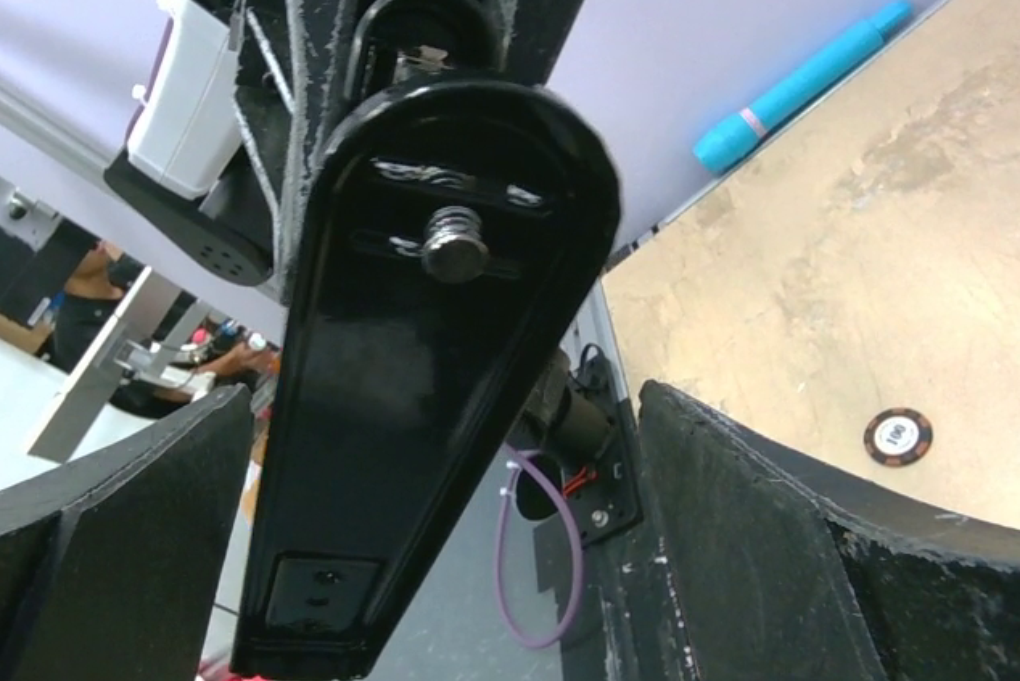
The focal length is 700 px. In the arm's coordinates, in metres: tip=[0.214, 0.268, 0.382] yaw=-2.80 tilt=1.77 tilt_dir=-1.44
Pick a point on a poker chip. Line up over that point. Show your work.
Poker chip: pixel (901, 429)
Where the gripper would land: below the image
Gap right in the image ≈ 0.057 m
Gap up in the image ≈ 0.228 m
Image right, in the arm's axes = (cos(yaw), sin(yaw)) = (cos(-2.80), sin(-2.80)) = (-0.942, -0.335)
Image up, in the arm's axes = (-sin(yaw), cos(yaw)) = (0.335, -0.942)
Move = gap right × image right + gap up × image up = 0.057 × (-0.942, -0.335) + 0.228 × (0.335, -0.942) = (0.023, -0.234) m
New position = tip + move = (0.214, 0.268) + (0.023, -0.234) = (0.237, 0.034) m
Length of the move = √(0.023² + (-0.234)²) = 0.235 m
Lined up already (within 0.02 m)? 0.235 ≥ 0.02, so no
